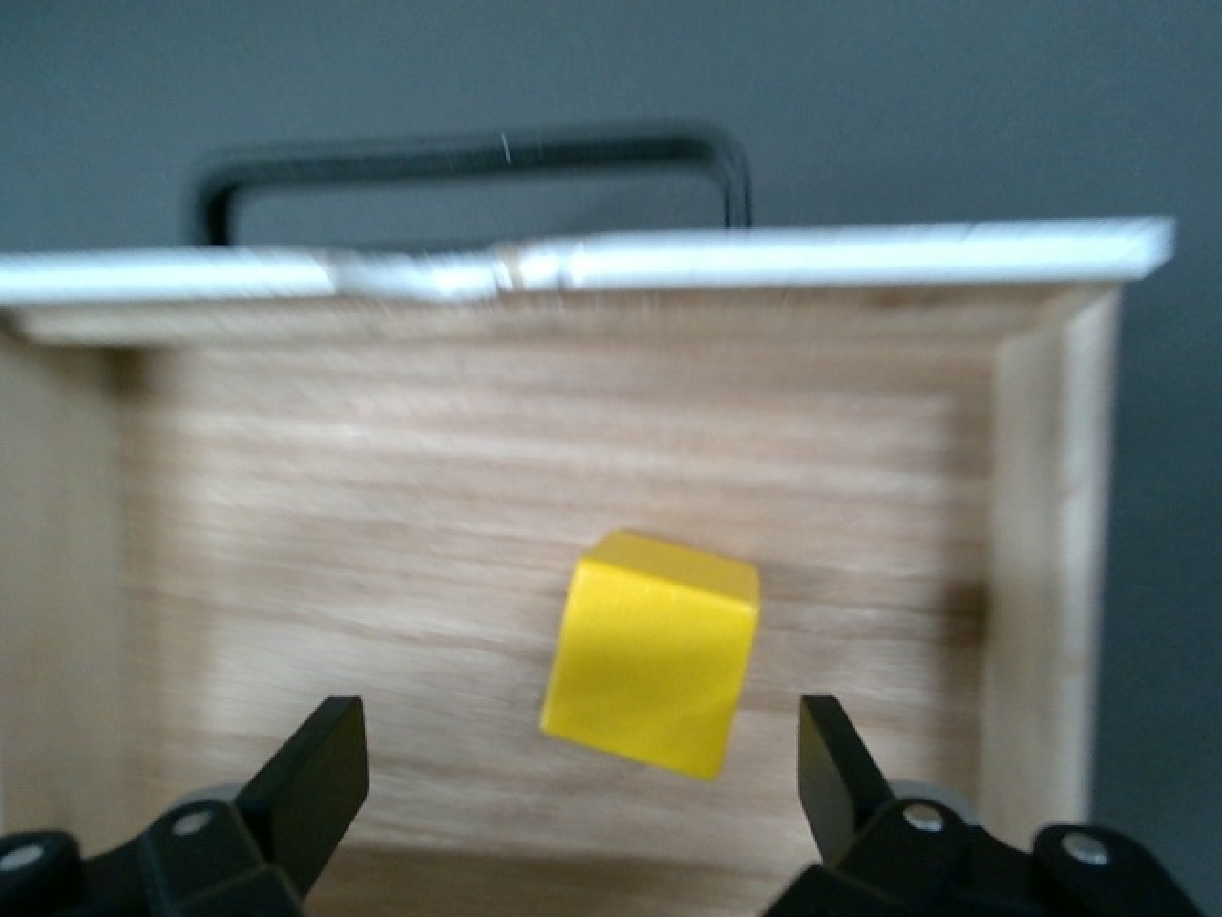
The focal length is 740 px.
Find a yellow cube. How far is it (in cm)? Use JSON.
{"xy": [659, 616], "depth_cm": 19.0}
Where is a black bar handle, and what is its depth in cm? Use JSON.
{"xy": [701, 148], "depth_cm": 20.4}
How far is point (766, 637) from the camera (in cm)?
24.3
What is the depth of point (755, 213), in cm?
31.7
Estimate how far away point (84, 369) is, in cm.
25.0
